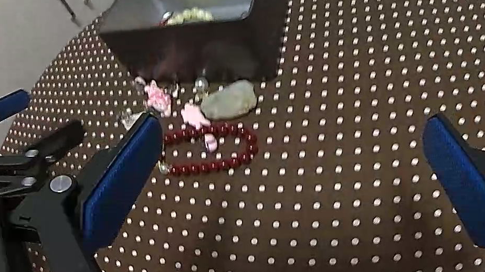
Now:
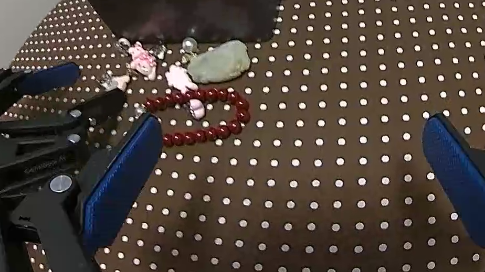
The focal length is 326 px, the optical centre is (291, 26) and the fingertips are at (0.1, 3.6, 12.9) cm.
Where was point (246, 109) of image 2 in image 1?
[254, 142]
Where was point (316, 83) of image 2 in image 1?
[316, 118]
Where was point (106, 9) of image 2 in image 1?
[121, 50]
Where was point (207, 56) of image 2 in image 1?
[217, 95]
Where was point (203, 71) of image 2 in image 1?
[214, 108]
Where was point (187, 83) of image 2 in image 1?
[201, 119]
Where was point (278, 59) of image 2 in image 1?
[282, 97]
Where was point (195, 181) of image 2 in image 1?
[211, 205]
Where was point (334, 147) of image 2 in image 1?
[333, 174]
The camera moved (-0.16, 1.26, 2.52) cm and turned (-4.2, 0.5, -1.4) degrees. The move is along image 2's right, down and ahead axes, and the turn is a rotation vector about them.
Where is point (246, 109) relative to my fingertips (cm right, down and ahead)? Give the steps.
In image 1: (254, 142)
Lens distortion: small
With the camera's turn undone = (254, 142) rotated by (4.2, -0.5, 1.4) degrees = (250, 115)
Parallax in y = 115 - 109 = 6 px, too small to triangulate
Estimated depth ~ 19.0 cm
Right of the camera ~ -2.7 cm
Down from the camera ~ 5.0 cm
From the fingertips = (right, down, depth) - fingertips = (-2.7, 5.0, 19.0) - (0.1, 3.6, 12.9) = (-2.8, 1.4, 6.1) cm
Between the fingers? no
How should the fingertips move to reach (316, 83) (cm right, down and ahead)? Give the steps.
In image 1: (316, 118)
Lens distortion: too large to triangulate
Estimated depth ~ 19.5 cm
Right of the camera = (x - centre x) * depth / focal length = (316 - 291) * 19.5 / 326 = 1.5 cm
Down from the camera = (y - centre y) * depth / focal length = (83 - 26) * 19.5 / 326 = 3.4 cm
From the fingertips = (right, down, depth) - fingertips = (1.5, 3.4, 19.5) - (0.1, 3.6, 12.9) = (1.4, -0.2, 6.6) cm
Between the fingers? no
